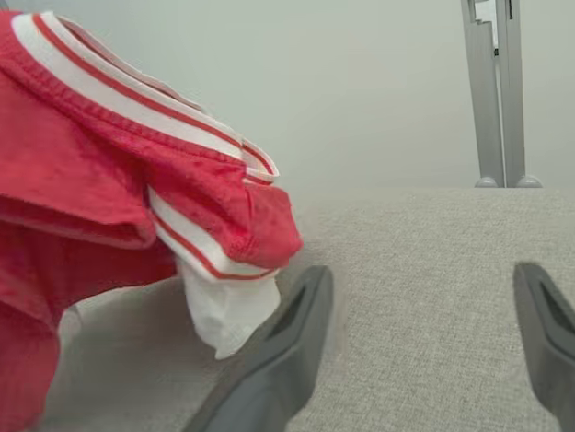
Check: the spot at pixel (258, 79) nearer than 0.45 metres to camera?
No.
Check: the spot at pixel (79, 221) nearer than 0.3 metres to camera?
Yes.
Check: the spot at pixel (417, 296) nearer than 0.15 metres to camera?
No.
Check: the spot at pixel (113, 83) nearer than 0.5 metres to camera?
Yes.
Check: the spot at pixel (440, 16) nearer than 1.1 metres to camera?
Yes.
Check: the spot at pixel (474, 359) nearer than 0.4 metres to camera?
Yes.
